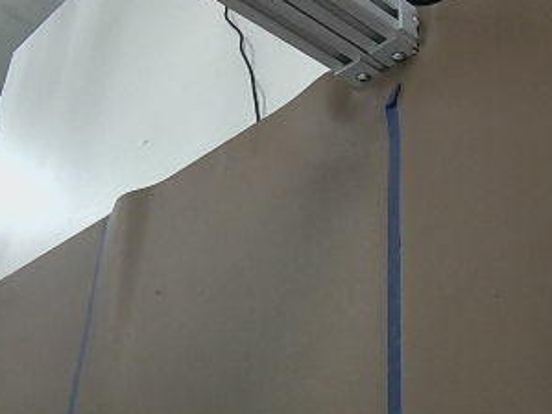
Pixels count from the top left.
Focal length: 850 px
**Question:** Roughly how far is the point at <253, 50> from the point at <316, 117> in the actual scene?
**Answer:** 37.0 cm

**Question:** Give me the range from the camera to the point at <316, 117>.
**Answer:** 63.4 cm

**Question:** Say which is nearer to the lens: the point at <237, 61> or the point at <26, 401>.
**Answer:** the point at <26, 401>

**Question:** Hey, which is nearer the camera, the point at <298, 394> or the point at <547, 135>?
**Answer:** the point at <547, 135>

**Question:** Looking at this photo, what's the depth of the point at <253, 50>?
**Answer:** 98.2 cm

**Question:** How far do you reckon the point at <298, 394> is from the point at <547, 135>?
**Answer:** 22.6 cm

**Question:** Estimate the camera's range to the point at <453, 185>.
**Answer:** 49.6 cm

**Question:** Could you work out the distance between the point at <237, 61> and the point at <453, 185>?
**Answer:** 54.9 cm

